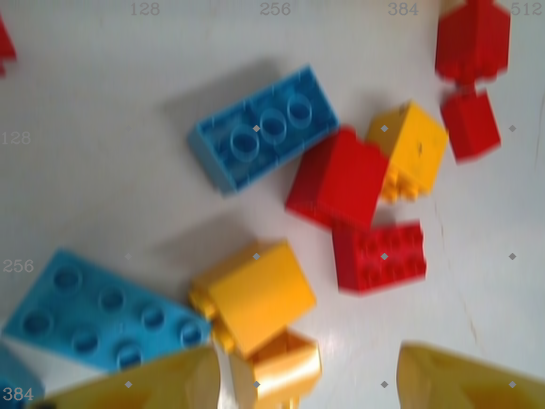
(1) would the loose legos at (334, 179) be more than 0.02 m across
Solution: yes
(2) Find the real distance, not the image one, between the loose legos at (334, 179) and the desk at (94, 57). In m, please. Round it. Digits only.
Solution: 0.11
